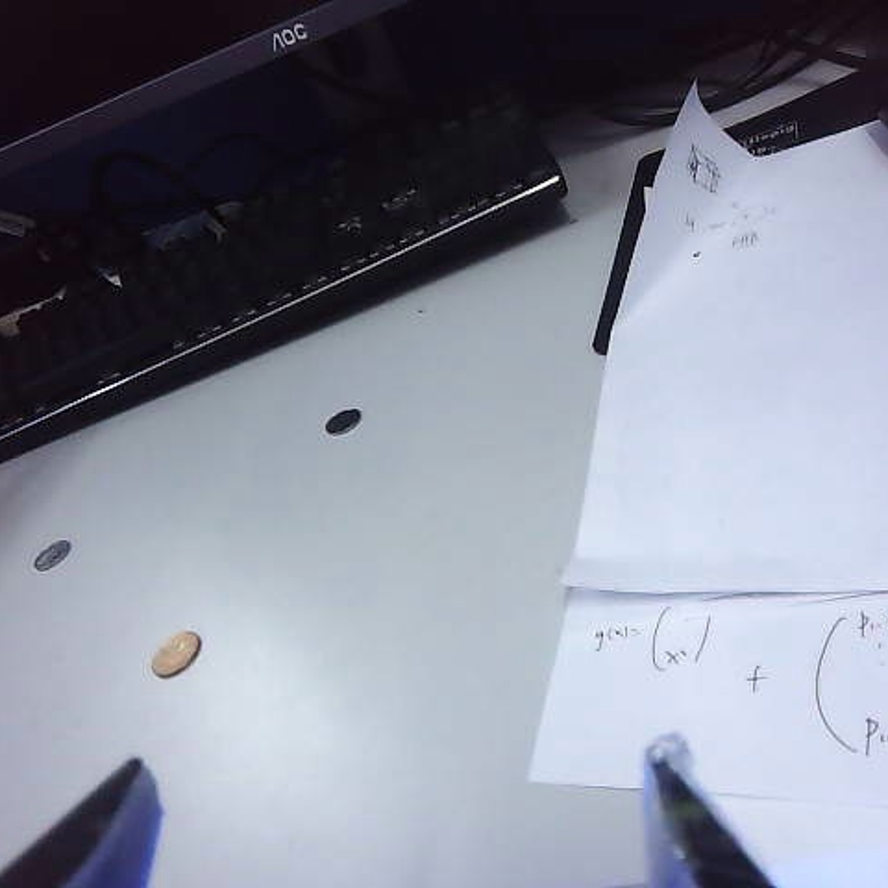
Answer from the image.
jaw tip to the coin near (176, 655) distance: 26.1cm
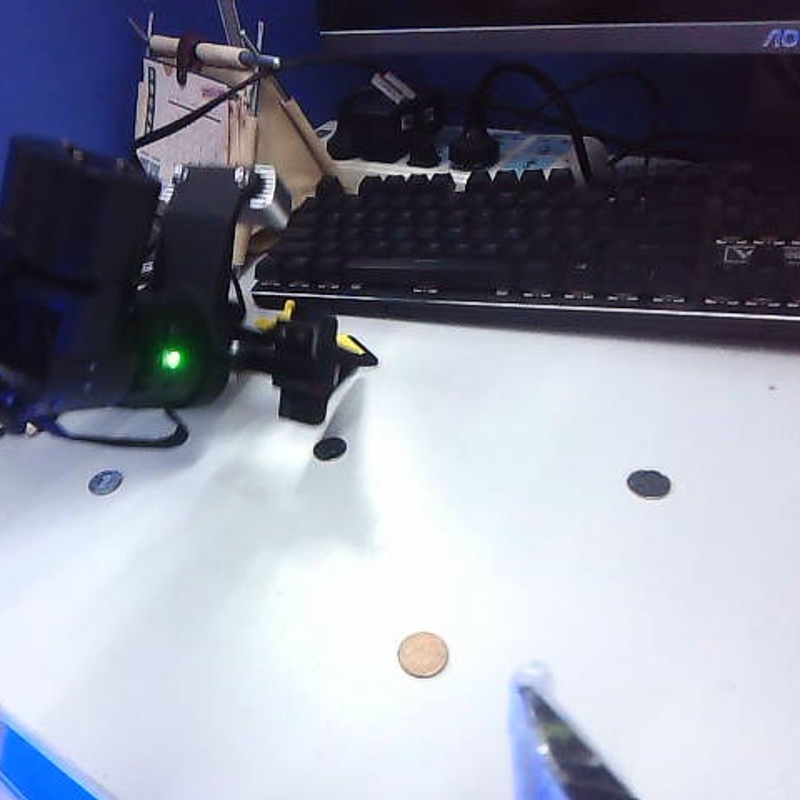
jaw tip to the coin near (422, 650) distance: 23.0cm
